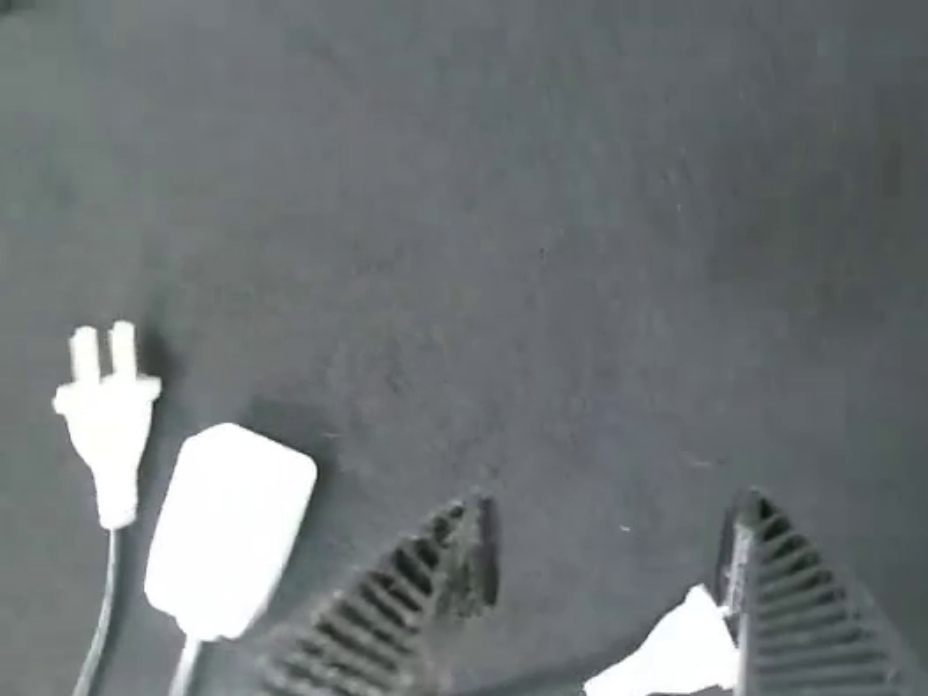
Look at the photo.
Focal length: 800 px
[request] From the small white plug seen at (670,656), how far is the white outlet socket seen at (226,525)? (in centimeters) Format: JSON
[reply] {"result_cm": 11.9}
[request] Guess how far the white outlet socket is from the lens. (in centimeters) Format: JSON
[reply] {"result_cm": 19.9}
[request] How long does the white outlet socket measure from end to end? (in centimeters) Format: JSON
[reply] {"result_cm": 5.7}
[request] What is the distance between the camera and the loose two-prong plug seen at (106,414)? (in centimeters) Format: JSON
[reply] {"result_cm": 20.4}
